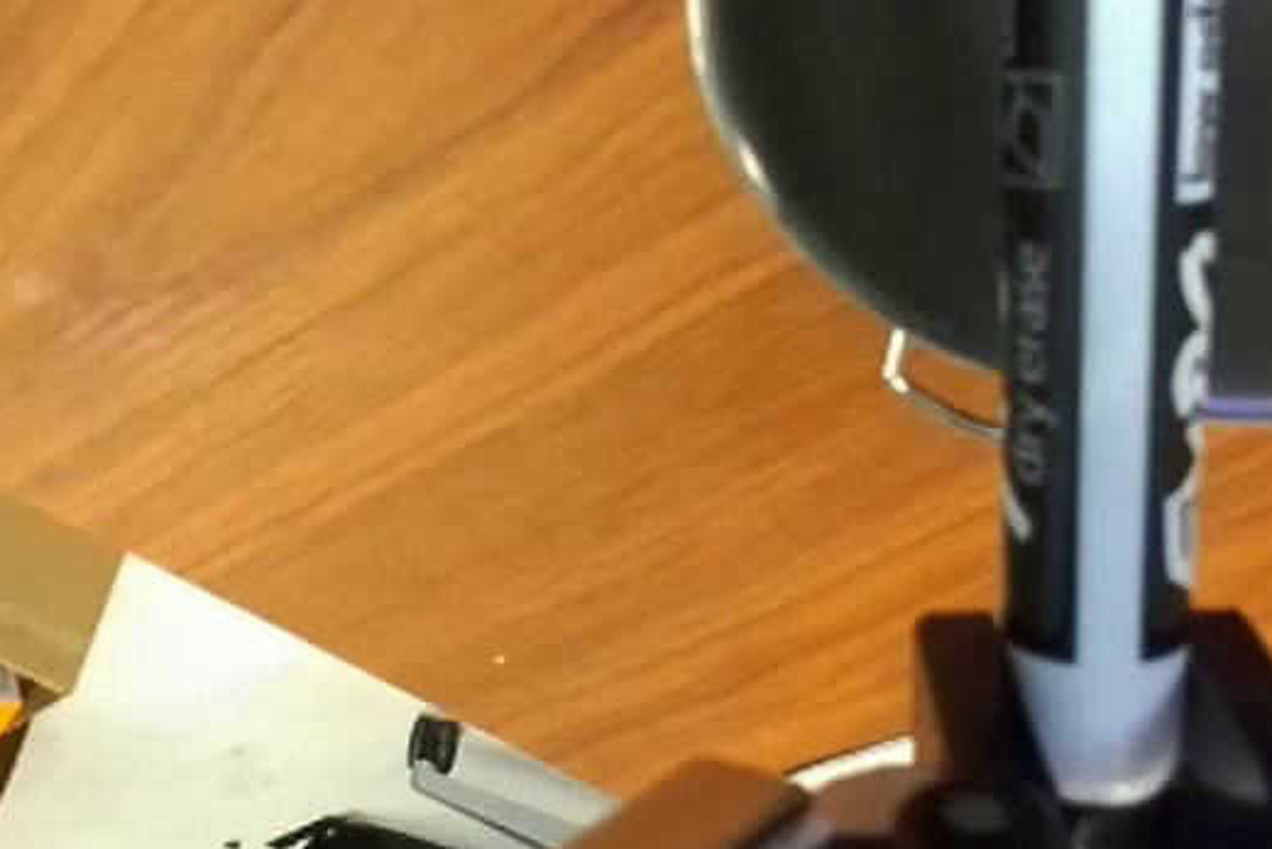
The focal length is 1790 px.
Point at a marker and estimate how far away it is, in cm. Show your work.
Position in the image: (1119, 233)
Endpoints: (1009, 234), (1214, 234)
Apparent size = 1214 − 1009 = 205 px
Physical size ≈ 1.6 cm
Depth = focal length × physical size / apparent size = 1790 × 1.6 / 205 = 14.0 cm
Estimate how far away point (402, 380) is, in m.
0.312
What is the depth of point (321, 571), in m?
0.372
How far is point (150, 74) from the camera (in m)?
0.257
